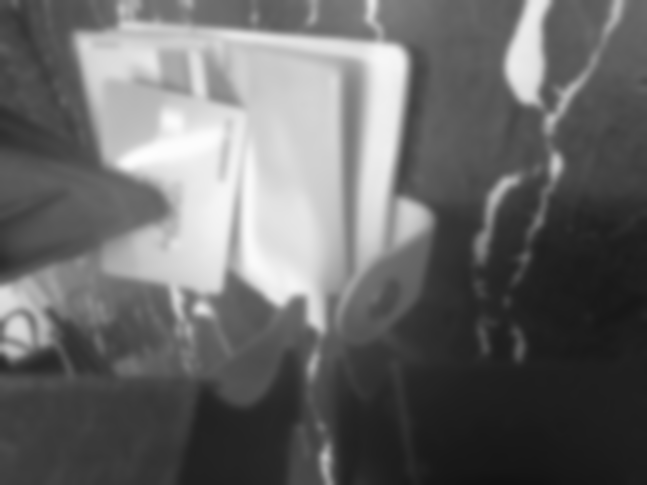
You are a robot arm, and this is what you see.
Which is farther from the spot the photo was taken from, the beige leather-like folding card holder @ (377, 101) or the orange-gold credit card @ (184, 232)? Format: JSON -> {"result": "orange-gold credit card"}
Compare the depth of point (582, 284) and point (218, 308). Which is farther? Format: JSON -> {"result": "point (218, 308)"}
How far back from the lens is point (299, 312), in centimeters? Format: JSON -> {"result_cm": 12.7}
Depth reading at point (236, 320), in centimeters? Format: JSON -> {"result_cm": 22.7}
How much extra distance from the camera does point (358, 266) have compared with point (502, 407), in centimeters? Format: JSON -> {"result_cm": 10.9}
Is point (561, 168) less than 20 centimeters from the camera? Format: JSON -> {"result": true}
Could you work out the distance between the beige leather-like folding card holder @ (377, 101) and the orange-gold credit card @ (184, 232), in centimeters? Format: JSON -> {"result_cm": 10.2}
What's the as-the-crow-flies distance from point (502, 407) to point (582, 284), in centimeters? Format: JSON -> {"result_cm": 8.3}
